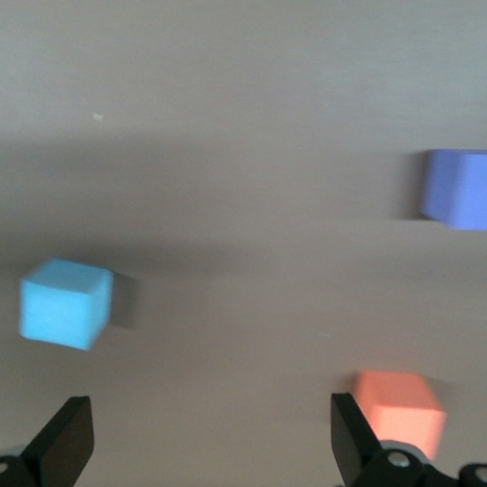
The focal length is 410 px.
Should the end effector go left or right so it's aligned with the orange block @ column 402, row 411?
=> To line up with the orange block @ column 402, row 411, the gripper must shift right.
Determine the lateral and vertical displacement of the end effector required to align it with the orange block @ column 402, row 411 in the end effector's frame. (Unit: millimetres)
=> In the end effector's frame, pointing the fingers straight at the orange block @ column 402, row 411 calls for a shift of 172 mm to the right and 120 mm down.
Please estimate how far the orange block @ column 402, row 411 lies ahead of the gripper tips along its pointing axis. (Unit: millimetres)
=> Moving straight along its axis, the tool tip reaches the level of the orange block @ column 402, row 411 after 214 mm.
